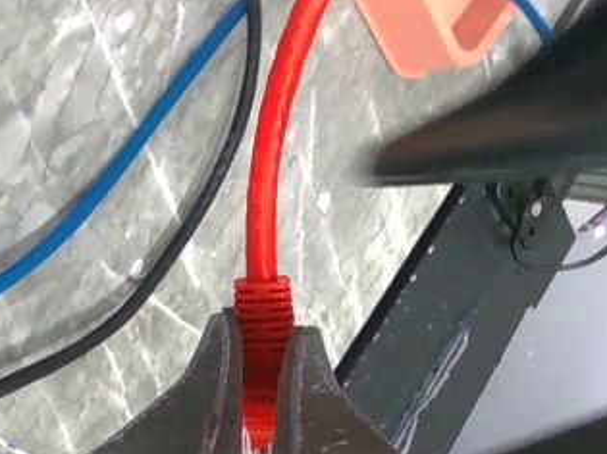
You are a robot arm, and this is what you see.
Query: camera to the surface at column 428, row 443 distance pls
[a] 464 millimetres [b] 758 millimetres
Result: [a] 464 millimetres
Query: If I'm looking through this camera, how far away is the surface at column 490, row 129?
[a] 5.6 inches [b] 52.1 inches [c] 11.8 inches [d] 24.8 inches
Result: [a] 5.6 inches
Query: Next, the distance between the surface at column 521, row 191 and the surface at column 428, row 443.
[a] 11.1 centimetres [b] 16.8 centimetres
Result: [b] 16.8 centimetres
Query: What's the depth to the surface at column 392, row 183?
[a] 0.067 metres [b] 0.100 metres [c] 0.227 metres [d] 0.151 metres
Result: [d] 0.151 metres
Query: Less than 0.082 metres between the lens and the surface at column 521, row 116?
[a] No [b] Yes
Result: [a] No
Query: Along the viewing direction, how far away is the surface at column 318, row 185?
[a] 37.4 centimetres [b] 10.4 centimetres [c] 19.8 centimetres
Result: [a] 37.4 centimetres
